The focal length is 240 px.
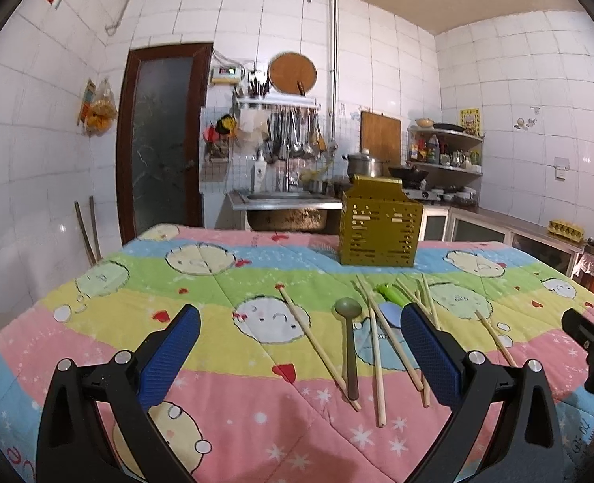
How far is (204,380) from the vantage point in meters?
0.18

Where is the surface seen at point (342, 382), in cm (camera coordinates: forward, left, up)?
(18.8, -4.0, -12.6)

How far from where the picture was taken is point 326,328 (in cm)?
27.1

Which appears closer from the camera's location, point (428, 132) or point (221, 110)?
point (221, 110)

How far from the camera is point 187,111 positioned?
137.0cm

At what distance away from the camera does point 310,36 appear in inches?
56.13

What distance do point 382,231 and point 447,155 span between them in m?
1.96

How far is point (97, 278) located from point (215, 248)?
254 millimetres

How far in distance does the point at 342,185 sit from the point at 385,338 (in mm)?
1438

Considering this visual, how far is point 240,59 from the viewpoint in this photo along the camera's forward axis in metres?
1.35

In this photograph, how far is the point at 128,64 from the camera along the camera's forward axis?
3.521ft

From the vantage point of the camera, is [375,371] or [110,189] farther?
[110,189]

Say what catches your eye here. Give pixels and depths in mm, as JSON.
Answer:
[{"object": "yellow slotted utensil holder", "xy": [380, 238], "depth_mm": 440}, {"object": "striped cartoon quilt", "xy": [181, 287], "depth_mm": 325}, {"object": "sink", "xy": [287, 208], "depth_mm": 1173}, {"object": "olive spoon", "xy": [349, 335], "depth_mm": 256}]

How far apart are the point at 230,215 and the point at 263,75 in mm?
1038

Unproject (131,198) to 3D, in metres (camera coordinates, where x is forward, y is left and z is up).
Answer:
(1.414, 1.167, 0.302)

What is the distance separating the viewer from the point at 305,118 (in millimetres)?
1592

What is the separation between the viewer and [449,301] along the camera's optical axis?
0.31m
